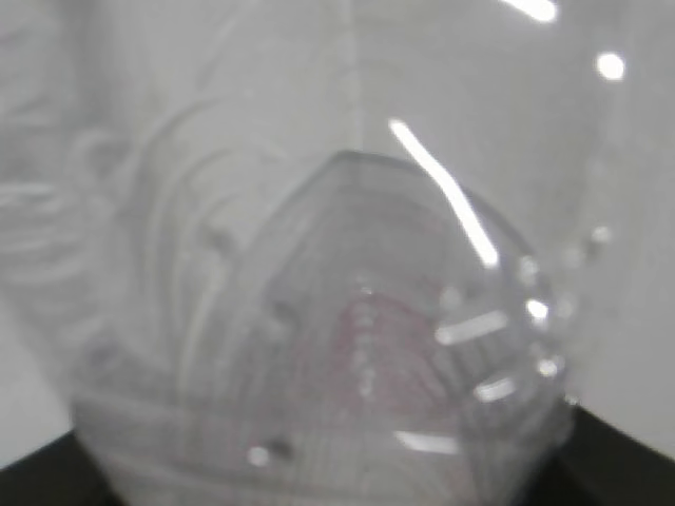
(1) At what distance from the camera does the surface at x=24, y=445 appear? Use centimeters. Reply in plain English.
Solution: Approximately 31.2 centimetres.
